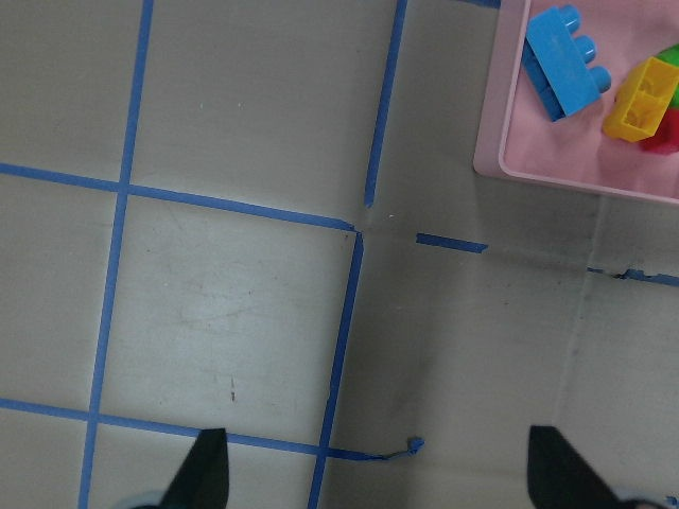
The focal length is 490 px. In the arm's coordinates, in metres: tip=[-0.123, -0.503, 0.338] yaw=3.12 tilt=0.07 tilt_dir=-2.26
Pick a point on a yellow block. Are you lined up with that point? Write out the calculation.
Yellow block: pixel (644, 94)
Spot straight below the gripper: (341, 294)
Offset right in the image ≈ 0.275 m
Offset up in the image ≈ 0.181 m
Image right, in the arm's axes = (cos(yaw), sin(yaw)) = (cos(3.12), sin(3.12)) = (-1.000, 0.022)
Image up, in the arm's axes = (-sin(yaw), cos(yaw)) = (-0.022, -1.000)
Move = offset right × image right + offset up × image up = 0.275 × (-1.000, 0.022) + 0.181 × (-0.022, -1.000) = (-0.279, -0.175) m
New position = tip + move = (-0.123, -0.503) + (-0.279, -0.175) = (-0.402, -0.678) m
Length of the move = √((-0.279)² + (-0.175)²) = 0.329 m
Lined up (within 0.02 m)? 0.329 ≥ 0.02, so no
